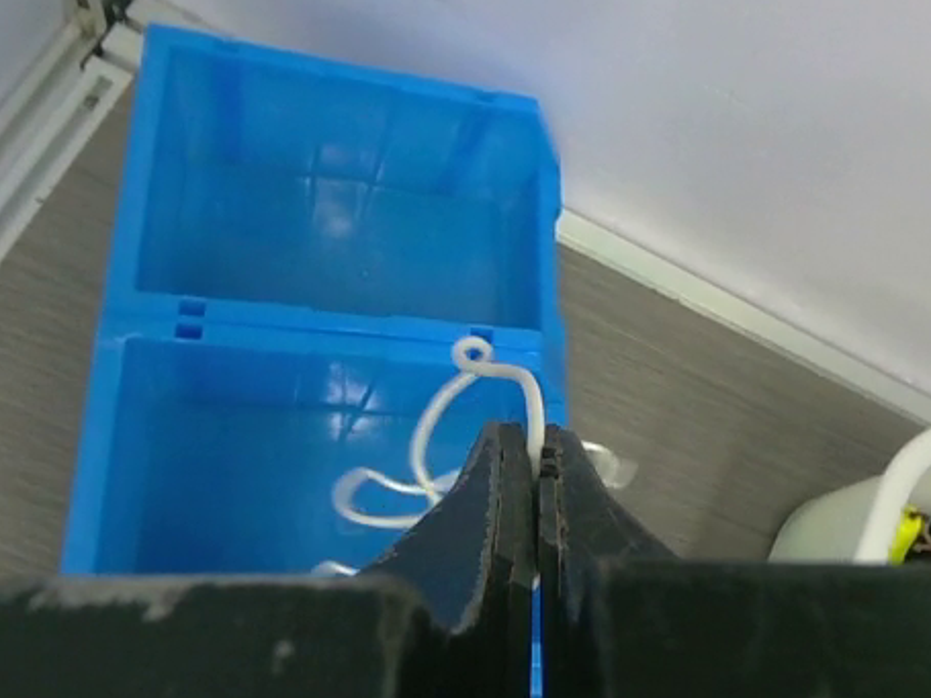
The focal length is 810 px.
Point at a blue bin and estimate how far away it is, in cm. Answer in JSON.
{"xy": [305, 191], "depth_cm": 50.6}
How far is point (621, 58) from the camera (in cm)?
45.1
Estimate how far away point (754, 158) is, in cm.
48.7
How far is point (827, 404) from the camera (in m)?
0.60
